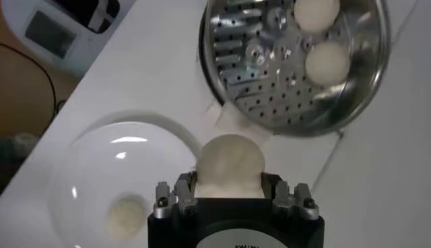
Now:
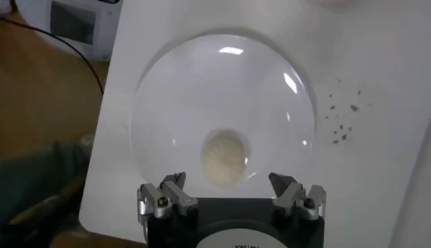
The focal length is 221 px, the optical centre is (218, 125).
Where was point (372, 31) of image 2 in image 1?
[265, 151]
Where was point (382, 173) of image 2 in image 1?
out of view
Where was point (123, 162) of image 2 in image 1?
[36, 198]
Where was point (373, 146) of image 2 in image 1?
hidden
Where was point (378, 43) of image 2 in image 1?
[267, 161]
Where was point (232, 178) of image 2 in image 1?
[125, 236]
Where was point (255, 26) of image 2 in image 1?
[182, 123]
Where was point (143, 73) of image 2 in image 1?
[81, 131]
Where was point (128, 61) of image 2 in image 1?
[73, 118]
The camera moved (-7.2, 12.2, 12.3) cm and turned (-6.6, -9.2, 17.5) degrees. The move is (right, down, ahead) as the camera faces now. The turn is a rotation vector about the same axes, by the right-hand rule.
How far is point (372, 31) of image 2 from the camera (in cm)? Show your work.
Same point in image 1: (265, 151)
Lens distortion: small
Without the rotation = (265, 151) rotated by (6.6, 9.2, -17.5) degrees = (305, 105)
Disparity in y = 105 − 31 = 74 px
Pixels from centre = 105 − 125 = -20 px
Depth = (focal length × move down − pixels from centre × move ahead) / disparity = (221 × 12.2 − (-20) × 12.3) / 74 = (2696.2 − (-246)) / 74 = 2942.2 / 74 = 39.8 cm
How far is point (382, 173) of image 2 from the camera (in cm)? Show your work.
Same point in image 1: out of view, so can't triangulate
Depth by eye ≈ 42.1 cm
